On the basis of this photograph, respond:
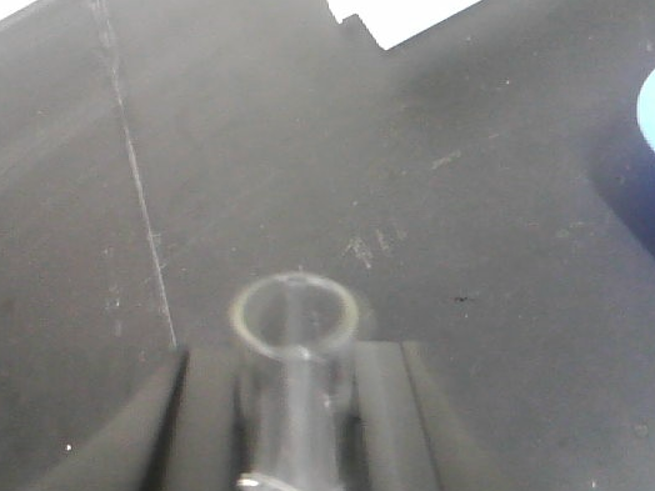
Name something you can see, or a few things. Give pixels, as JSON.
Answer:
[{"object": "clear glass test tube", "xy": [294, 320]}]

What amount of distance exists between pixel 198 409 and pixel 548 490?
0.171 m

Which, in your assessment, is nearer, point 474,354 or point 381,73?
point 474,354

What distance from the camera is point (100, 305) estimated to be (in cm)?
32.7

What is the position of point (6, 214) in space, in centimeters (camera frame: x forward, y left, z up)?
(39.5, 21.0, 2.0)

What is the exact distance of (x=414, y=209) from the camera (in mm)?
295

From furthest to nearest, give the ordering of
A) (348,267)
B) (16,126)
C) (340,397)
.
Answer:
(16,126) → (348,267) → (340,397)

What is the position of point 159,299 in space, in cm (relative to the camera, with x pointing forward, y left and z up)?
(31.8, 8.8, -2.8)

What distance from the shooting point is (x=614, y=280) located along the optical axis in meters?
0.248

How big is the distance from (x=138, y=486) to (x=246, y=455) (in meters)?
0.021

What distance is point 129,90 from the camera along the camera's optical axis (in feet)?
1.398

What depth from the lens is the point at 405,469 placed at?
77mm

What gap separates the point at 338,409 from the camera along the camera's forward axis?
0.094 meters

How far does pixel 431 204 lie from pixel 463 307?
5.6cm

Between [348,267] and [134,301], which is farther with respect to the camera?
[134,301]

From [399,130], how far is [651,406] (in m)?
0.171

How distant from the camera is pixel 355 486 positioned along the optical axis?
0.260 ft

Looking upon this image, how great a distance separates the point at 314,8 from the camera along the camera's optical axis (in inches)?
15.91
